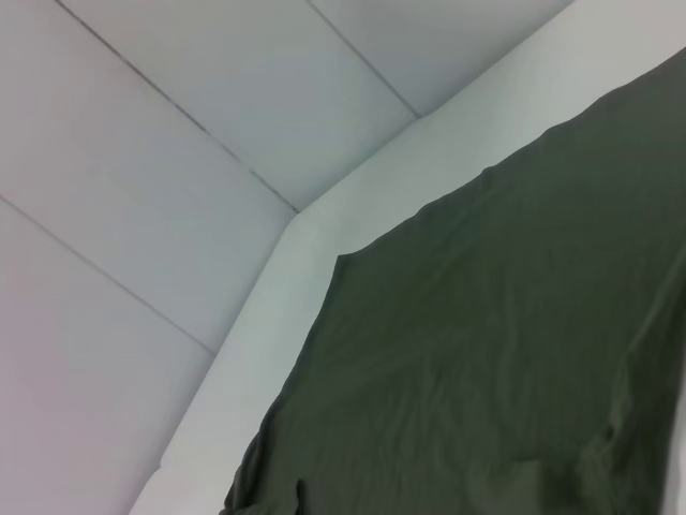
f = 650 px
which is nearer, the surface at <643, 437> or the surface at <139, 56>
Answer in a sentence. The nearer one is the surface at <643, 437>.
Judging from the image, how far is the surface at <359, 28> from the surface at <447, 320> in centimeters? Answer in a sentence. I get 62.6 centimeters.
Along the viewing direction, how far away is the surface at <158, 127> in centimeters? Tell me briefly. About 126.2 centimeters from the camera.
Ranking the surface at <324, 195> and the surface at <428, 172> by distance from the camera, which comes out farther? Answer in a sentence. I'd go with the surface at <324, 195>.
Which would the camera see as farther away: the surface at <359, 28> or the surface at <447, 320>? Answer in a sentence. The surface at <359, 28> is more distant.
